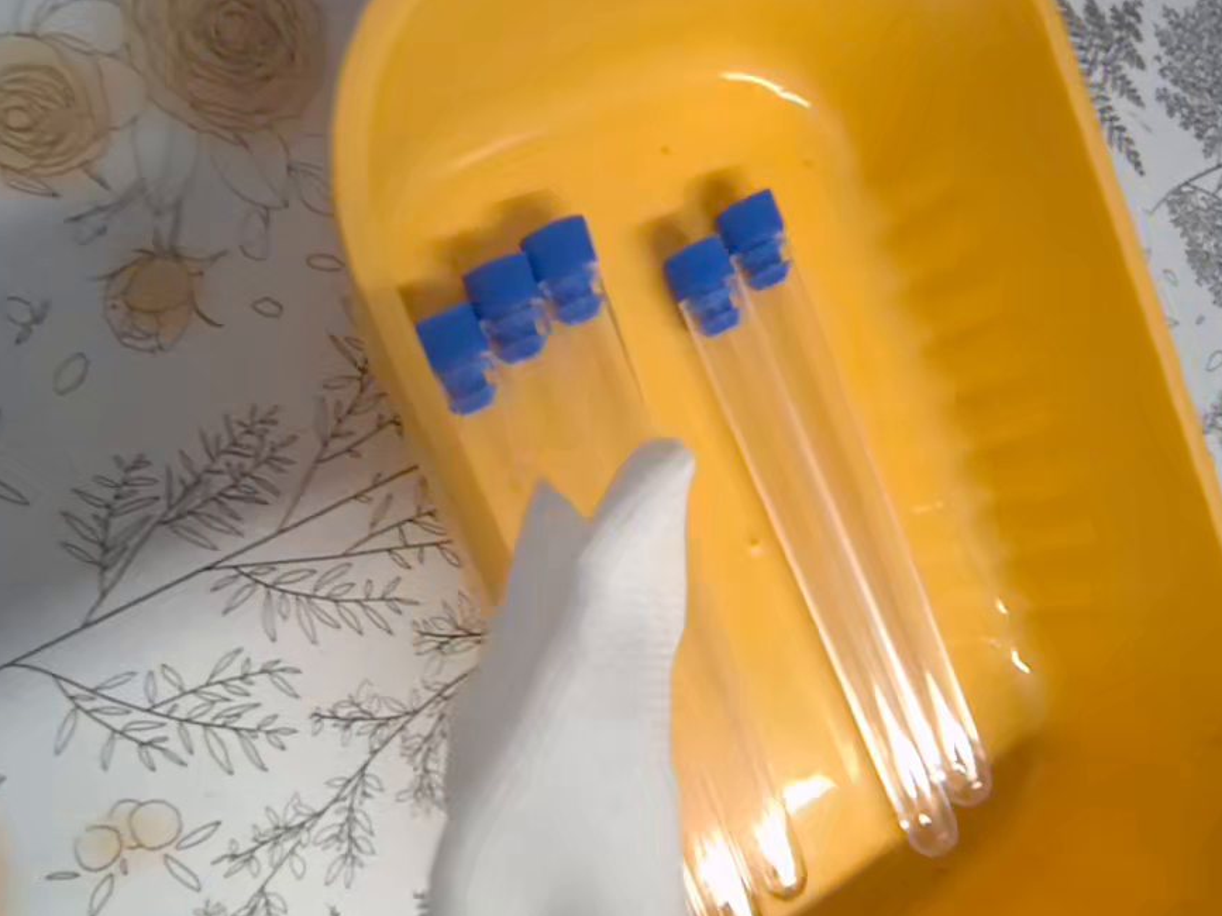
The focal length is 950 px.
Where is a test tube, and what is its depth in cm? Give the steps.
Position in the image: (749, 229)
Edge pixels: (741, 200), (979, 801)
Size in pixels = √((979 - 741)² + (801 - 200)²) = 646 px
Physical size ≈ 16.4 cm
Depth = focal length · physical size / size in pixels = 950 · 16.4 / 646 = 24.1 cm
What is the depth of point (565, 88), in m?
0.216
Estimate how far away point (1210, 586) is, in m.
0.224
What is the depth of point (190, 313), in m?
0.195
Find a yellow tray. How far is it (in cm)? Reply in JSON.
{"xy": [682, 28], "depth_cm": 21.8}
